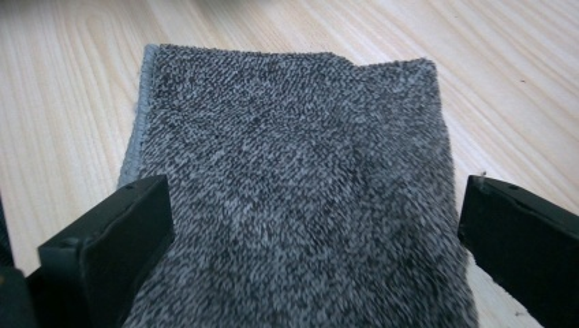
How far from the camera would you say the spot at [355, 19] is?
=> 174 mm.
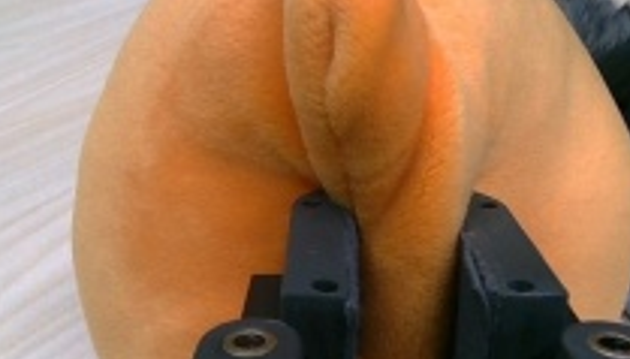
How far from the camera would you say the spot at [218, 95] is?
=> 91 mm.
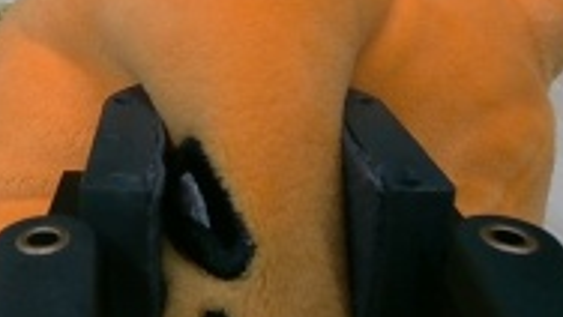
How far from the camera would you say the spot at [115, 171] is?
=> 73 mm.
